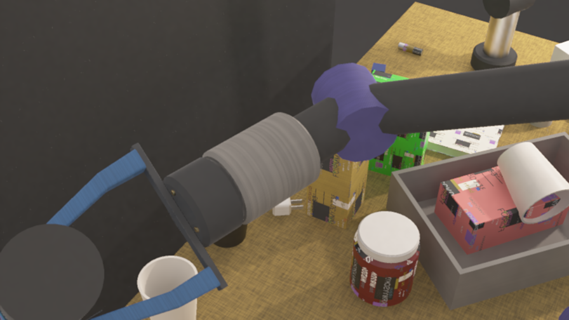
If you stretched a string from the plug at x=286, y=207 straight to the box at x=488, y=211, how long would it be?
29.0 cm
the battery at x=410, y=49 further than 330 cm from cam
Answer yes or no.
no
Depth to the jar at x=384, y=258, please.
86.1 cm
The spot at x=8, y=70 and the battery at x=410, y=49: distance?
79.2 cm
